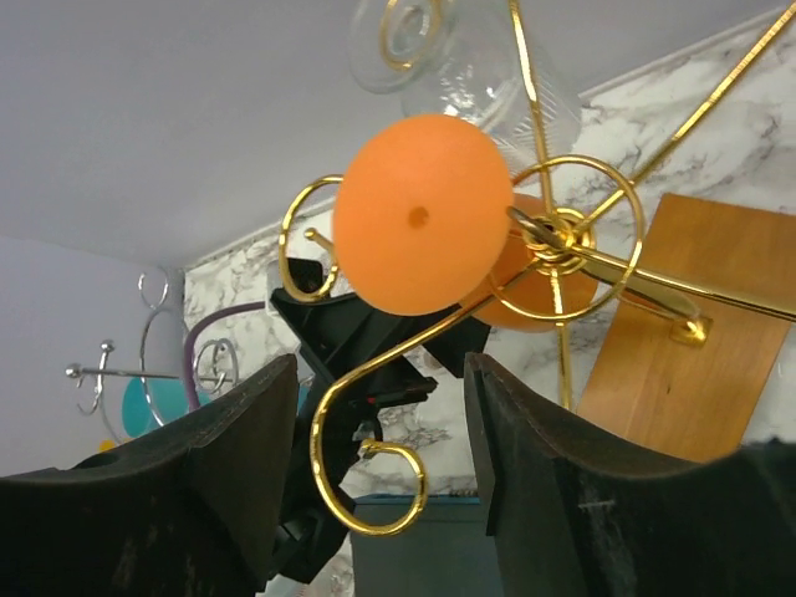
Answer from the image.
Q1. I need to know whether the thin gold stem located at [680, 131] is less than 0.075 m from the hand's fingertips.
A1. No.

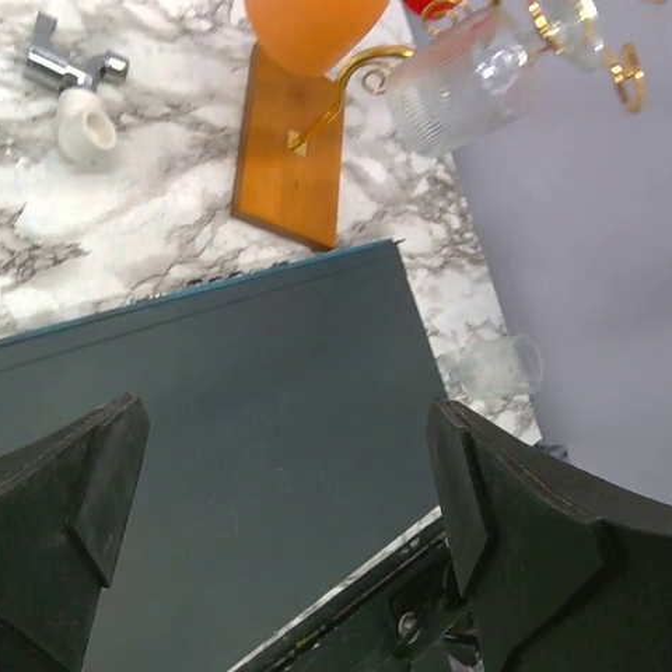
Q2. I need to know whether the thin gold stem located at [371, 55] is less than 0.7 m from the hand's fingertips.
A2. Yes.

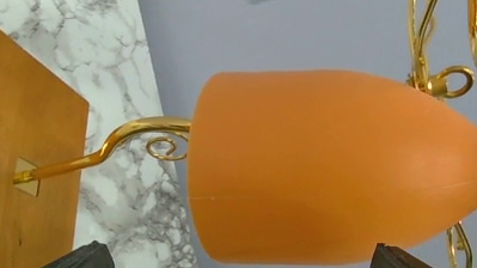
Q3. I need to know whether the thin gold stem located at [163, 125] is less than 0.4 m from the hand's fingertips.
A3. Yes.

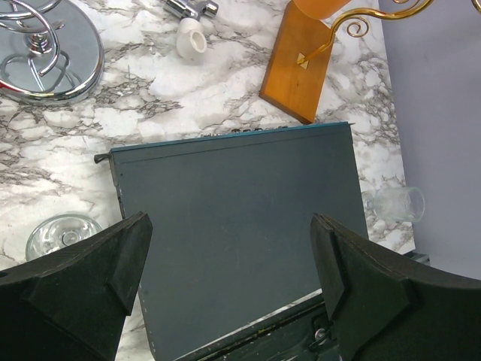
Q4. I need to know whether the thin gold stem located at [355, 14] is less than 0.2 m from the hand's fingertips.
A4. No.

